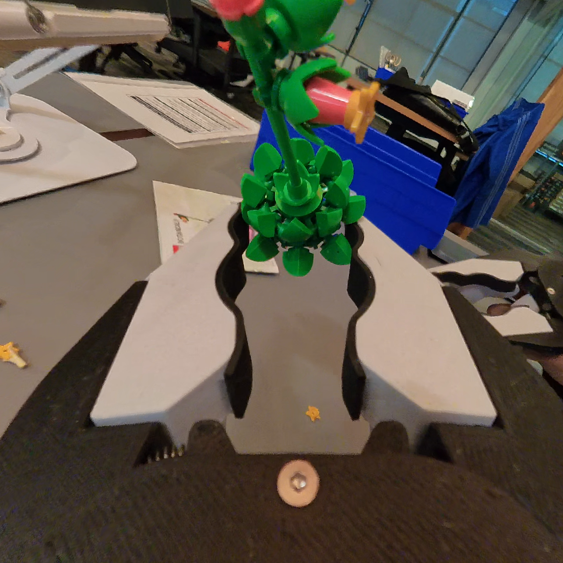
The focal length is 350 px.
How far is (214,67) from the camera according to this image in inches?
78.17

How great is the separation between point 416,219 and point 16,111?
468mm

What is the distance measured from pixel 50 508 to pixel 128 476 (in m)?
0.01

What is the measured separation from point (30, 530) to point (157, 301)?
45 millimetres

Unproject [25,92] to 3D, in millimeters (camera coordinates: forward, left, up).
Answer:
(406, 294, 224)

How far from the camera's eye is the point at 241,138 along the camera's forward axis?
0.58 metres

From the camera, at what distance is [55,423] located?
6.7 centimetres

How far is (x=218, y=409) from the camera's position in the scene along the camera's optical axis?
0.07 metres

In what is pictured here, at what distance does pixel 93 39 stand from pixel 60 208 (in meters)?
0.13

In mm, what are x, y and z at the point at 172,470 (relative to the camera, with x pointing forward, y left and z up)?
(56, 15, -27)

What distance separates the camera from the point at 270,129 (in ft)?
1.47

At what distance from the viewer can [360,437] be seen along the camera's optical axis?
0.24 metres

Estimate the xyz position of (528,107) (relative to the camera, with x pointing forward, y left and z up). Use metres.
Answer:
(1.815, -1.419, 1.008)

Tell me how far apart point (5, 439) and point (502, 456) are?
82mm

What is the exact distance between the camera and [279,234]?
0.367 ft

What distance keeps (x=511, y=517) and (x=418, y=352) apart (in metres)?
0.03

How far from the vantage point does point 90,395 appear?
71 millimetres

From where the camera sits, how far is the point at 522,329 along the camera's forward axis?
28.2 cm
